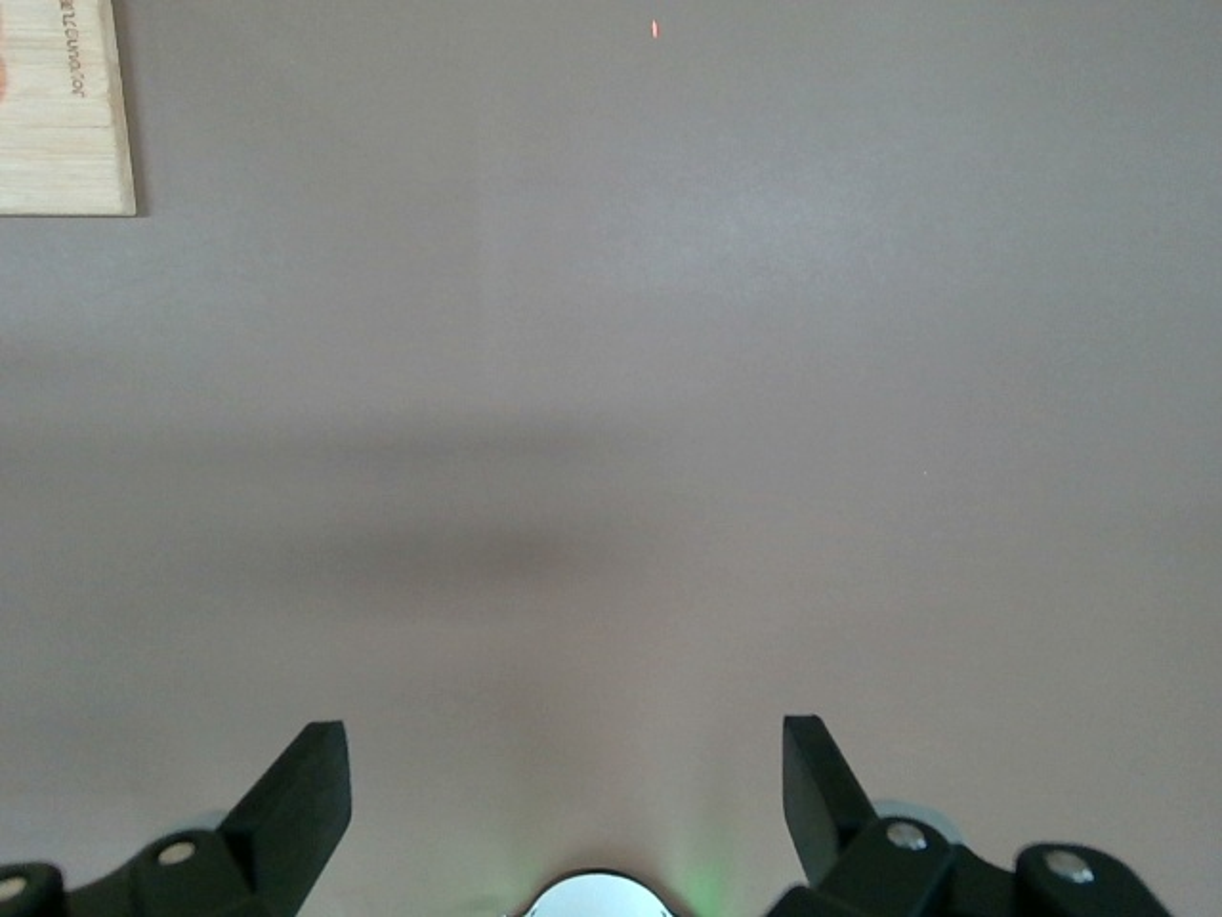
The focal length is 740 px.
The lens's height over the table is 61cm.
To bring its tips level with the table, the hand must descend 47cm.
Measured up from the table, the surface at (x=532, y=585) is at 0cm.
